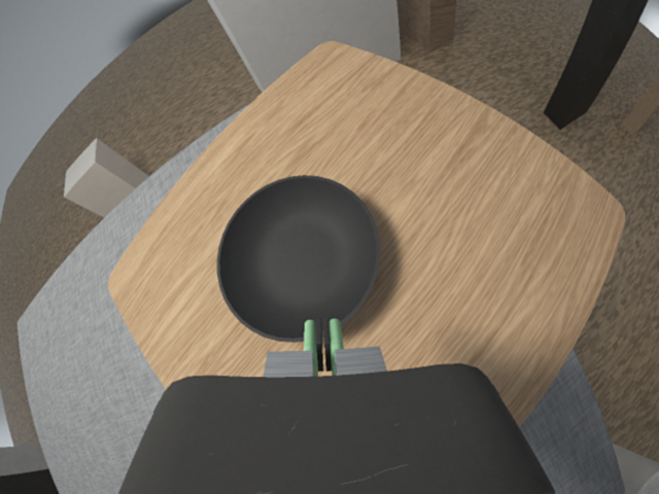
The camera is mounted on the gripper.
- sideways offset the bowl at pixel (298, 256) vs gripper
[m]
- Left: 0.018 m
- left/right distance from the fingertips to the spot at pixel (536, 368)
1: left: 0.174 m 2: right: 0.174 m
- 2
- Which way should the end effector shift to line up with the spot at pixel (181, 261), left or right?
1: left 2: right
- 1
- The spot at pixel (588, 208) is on the left or the right of the end effector?
1: right 2: left
- 1
- In gripper-forward terms, how far away is the bowl from the tips?
1: 0.253 m 2: 0.883 m 3: 0.473 m 4: 0.136 m
- 4
- Give me the range from the camera to the spot at pixel (181, 261).
1: 0.963 m 2: 0.284 m 3: 1.774 m 4: 0.523 m
- 2
